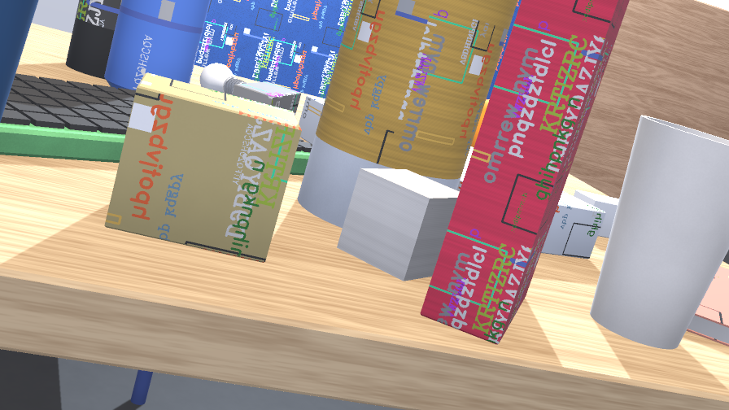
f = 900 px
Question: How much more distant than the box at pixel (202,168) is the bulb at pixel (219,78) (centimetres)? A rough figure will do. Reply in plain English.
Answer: Roughly 40 centimetres.

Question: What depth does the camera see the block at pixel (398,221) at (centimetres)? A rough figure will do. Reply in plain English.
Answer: About 43 centimetres.

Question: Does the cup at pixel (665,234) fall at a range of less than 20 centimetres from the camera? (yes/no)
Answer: no

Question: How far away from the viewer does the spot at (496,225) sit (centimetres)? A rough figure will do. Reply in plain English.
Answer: Depth: 37 centimetres.

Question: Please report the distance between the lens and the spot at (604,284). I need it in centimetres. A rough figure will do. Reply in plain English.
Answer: It's roughly 45 centimetres from the lens.

